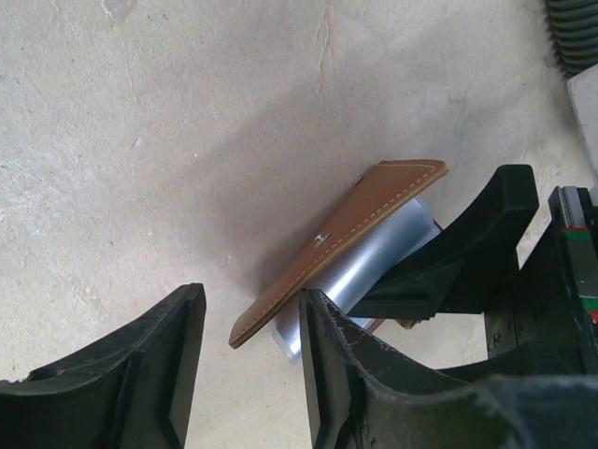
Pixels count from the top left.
### Any idea how far the point at (85, 224) is from the point at (509, 156), in meters?
0.248

### Determine whether the point at (589, 339) is positioned at a distance of less than 0.2 m from the camera. True or false?
true

### Need depth of the point at (398, 359) from the camera. Answer in meters.
0.084

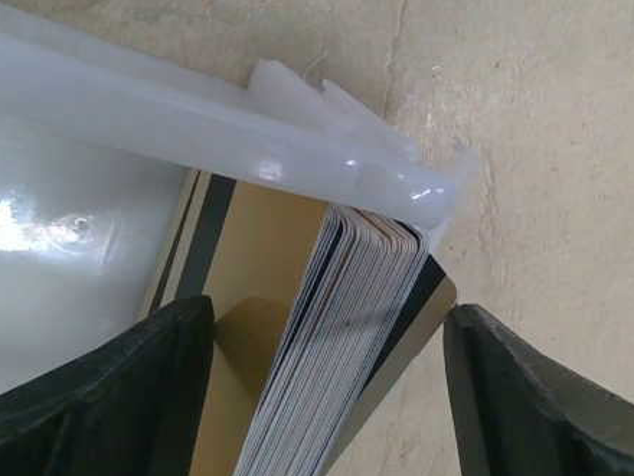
### Any idea how far the point at (425, 357) is from the point at (532, 281), in meters?
0.051

### Determine whether the point at (425, 357) is positioned at a distance of less than 0.55 m from the camera. True or false?
true

### Need depth of the point at (320, 67) from the camera. Answer in meters.
0.176

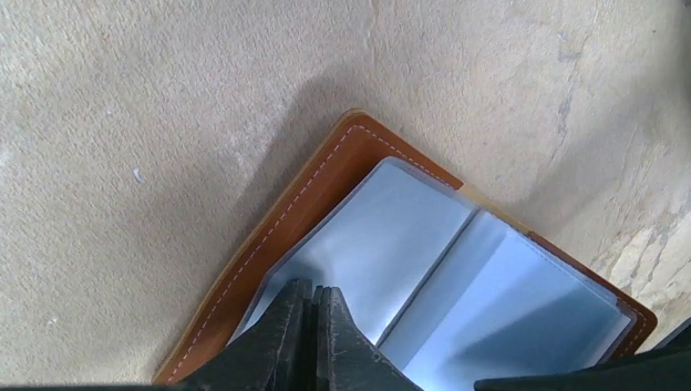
### Any idea how far the point at (519, 248) is from the point at (571, 205), in meters?
0.042

### Determine whether the point at (116, 120) is positioned at a distance of less than 0.3 m from the camera. True or false?
true

### Need depth of the point at (230, 4) from the camera. Answer in meters.
0.112

